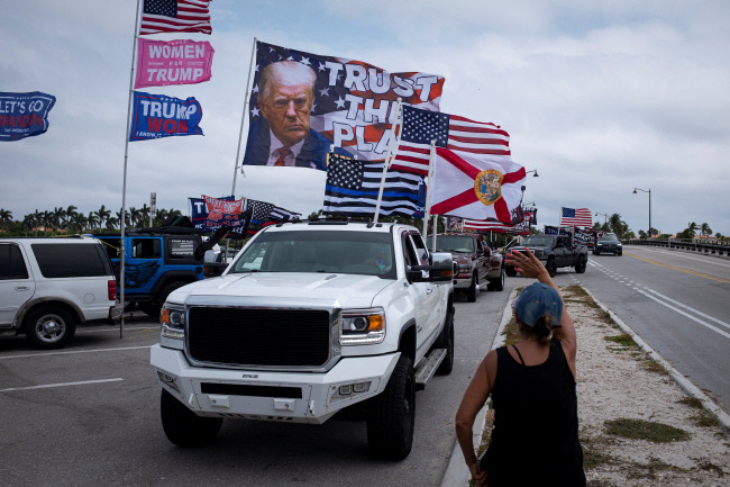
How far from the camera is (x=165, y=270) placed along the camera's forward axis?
1521cm

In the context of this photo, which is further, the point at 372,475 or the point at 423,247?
the point at 423,247

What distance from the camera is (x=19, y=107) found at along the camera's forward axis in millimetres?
13109

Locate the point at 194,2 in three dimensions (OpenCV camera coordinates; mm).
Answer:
(-3813, -5385, 14562)

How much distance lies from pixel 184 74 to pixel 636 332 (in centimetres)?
1050

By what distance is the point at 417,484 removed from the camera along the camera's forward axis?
4.88 metres

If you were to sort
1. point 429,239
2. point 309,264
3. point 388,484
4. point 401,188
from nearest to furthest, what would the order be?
point 388,484, point 309,264, point 401,188, point 429,239

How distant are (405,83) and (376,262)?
722 inches

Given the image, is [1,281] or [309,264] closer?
[309,264]

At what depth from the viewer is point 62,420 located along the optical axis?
21.5 feet

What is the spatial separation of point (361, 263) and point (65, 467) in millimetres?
3100

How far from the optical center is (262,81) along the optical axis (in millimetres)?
20844

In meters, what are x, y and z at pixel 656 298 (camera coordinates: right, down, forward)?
(8.62, 1.63, 19.22)

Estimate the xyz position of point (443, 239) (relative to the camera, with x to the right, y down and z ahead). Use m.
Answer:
(2.57, -0.15, 21.41)

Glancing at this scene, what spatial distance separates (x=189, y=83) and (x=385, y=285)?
9655mm

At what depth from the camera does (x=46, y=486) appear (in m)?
4.74

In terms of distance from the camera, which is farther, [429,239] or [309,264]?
[429,239]

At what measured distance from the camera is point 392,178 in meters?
13.9

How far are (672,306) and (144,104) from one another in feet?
45.6

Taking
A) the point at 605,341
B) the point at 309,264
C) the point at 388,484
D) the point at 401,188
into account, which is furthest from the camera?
the point at 401,188

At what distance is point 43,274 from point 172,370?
7.57 meters

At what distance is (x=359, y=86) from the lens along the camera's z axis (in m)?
22.6

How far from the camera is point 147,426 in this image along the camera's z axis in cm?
631
